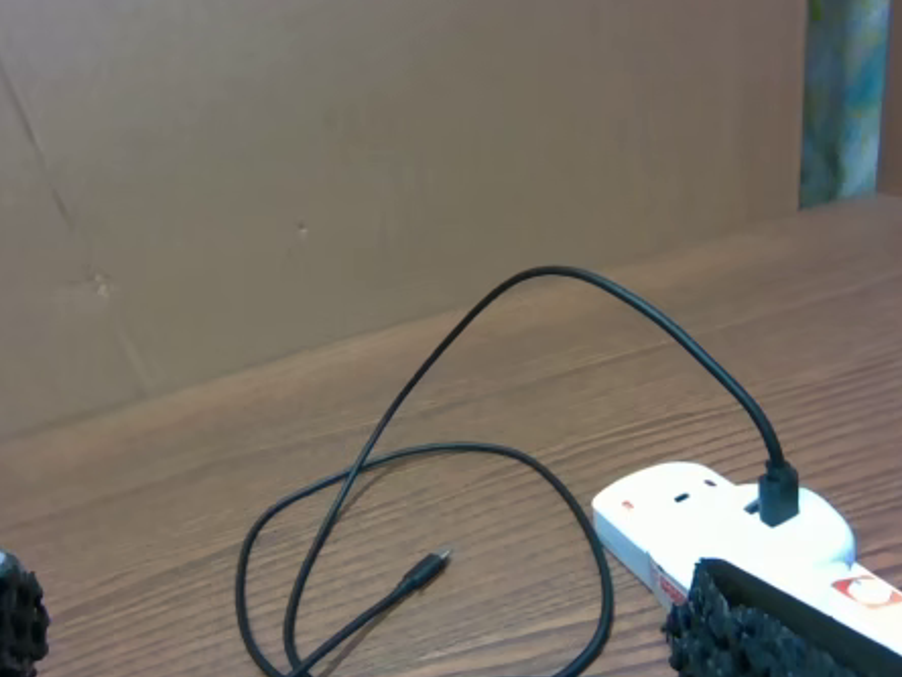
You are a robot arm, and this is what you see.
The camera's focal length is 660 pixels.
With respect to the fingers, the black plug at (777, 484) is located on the right.
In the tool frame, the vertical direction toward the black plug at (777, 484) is down.
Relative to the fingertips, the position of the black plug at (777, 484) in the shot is higher.
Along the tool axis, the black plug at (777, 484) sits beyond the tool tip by 14.1 centimeters.
